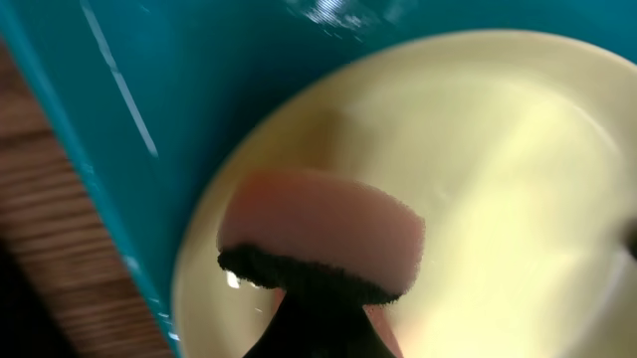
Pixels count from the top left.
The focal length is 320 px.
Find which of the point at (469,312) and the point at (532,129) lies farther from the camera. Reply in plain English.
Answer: The point at (469,312) is further.
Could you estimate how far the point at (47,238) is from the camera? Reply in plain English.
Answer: The camera is 120mm from the point at (47,238).
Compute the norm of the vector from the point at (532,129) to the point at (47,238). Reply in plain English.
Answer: Best guess: 182mm.
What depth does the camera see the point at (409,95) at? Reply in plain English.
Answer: 106mm, roughly.
